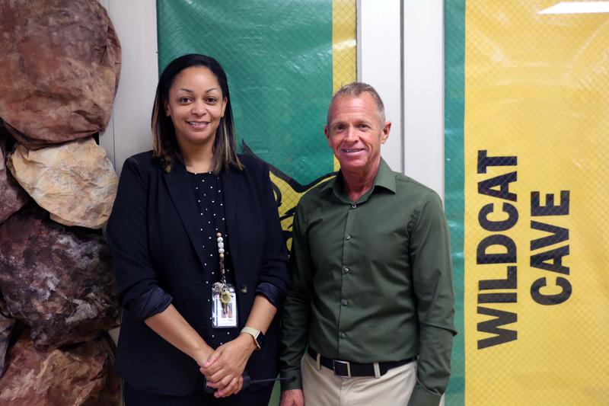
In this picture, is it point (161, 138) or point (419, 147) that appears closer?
point (161, 138)

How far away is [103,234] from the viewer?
1.95 meters

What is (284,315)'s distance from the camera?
5.74 ft

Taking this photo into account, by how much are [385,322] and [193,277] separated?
0.56 meters

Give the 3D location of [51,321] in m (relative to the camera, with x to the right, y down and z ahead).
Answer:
(-0.81, 0.38, 1.76)

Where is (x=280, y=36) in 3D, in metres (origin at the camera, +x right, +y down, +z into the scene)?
(-0.09, -0.62, 2.04)

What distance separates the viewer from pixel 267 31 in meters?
2.03

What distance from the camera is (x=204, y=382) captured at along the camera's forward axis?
155 cm

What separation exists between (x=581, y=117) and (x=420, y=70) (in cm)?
63

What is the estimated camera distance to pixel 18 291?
5.77ft

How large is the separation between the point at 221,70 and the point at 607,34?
1.45m

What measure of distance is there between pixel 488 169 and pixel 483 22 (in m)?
0.55

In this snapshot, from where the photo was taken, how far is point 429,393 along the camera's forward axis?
4.88 feet

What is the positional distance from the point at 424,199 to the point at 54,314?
4.00 ft

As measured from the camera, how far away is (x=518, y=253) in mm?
2066

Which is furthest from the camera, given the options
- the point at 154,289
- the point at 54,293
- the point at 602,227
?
the point at 602,227

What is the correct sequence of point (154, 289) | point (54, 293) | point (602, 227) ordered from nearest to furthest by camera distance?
point (154, 289) < point (54, 293) < point (602, 227)

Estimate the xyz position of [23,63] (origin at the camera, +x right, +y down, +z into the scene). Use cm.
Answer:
(-88, -44, 172)

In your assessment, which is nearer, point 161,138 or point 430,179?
point 161,138

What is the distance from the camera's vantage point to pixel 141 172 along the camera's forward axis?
1.57 metres

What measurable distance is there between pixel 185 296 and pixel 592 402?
1.61 meters

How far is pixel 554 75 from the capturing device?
6.72 ft
